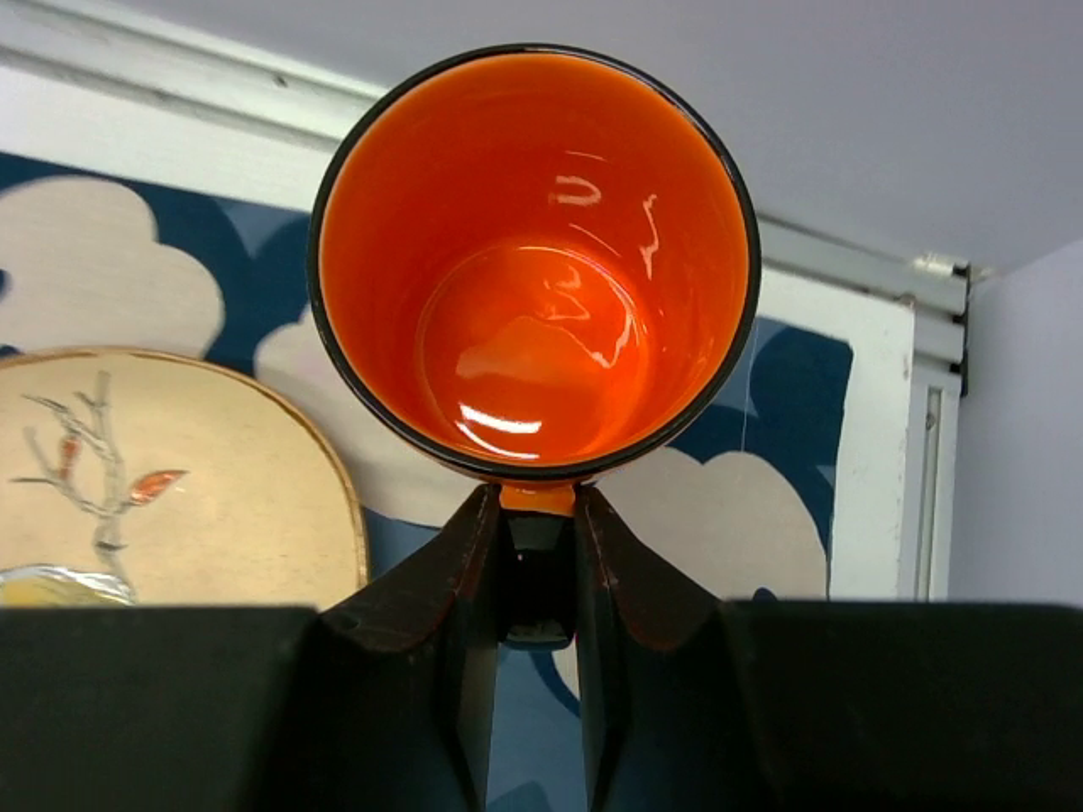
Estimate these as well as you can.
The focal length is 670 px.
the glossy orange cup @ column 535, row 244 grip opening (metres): 0.083
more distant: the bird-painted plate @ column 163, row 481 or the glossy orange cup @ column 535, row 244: bird-painted plate
